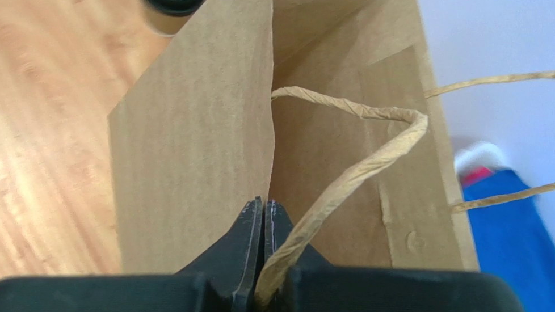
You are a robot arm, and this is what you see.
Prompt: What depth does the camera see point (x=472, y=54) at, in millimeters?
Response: The camera is 556 millimeters from point (x=472, y=54).

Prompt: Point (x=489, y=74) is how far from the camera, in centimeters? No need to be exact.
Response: Point (x=489, y=74) sits about 55 centimeters away.

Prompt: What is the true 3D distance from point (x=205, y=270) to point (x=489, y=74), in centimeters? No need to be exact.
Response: It comes to 59 centimeters.

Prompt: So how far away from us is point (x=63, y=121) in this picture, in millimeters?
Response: The depth is 448 millimeters.

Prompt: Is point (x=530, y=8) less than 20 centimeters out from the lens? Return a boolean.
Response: False

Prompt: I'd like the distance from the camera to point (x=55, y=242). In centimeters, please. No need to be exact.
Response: About 42 centimeters from the camera.

